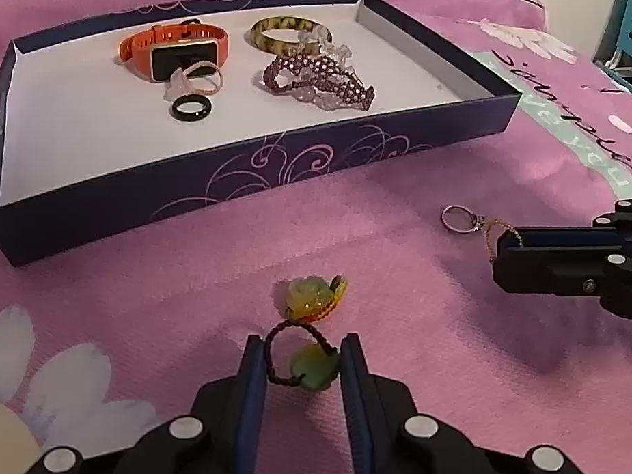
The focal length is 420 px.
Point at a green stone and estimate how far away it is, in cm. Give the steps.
Pixel: (318, 369)
Edge pixels: (305, 388), (322, 348)
Size in the image = sqrt((322 - 305)^2 + (388 - 348)^2) = 43 px
Real size: about 1.4 cm
Depth = focal length * real size / size in the image = 420 * 1.4 / 43 = 13.7 cm
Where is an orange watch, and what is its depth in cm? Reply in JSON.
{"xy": [154, 51], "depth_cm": 22.1}
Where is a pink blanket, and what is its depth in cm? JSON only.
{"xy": [117, 326], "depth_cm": 13.6}
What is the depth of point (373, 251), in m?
0.173
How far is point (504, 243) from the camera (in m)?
0.159
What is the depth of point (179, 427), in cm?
7.8
